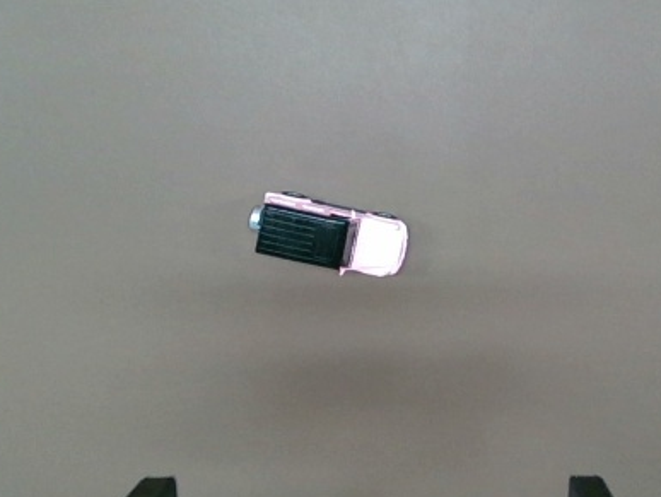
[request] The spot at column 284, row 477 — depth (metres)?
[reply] Roughly 0.638 metres.
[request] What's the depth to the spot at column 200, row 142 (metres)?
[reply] The spot at column 200, row 142 sits about 0.587 metres away.
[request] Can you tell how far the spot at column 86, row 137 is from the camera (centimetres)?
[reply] I'd say 59.6 centimetres.
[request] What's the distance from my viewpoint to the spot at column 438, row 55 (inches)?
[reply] 21.8 inches or so.
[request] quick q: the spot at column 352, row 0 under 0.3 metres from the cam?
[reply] no
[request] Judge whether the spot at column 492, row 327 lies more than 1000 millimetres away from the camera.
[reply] no
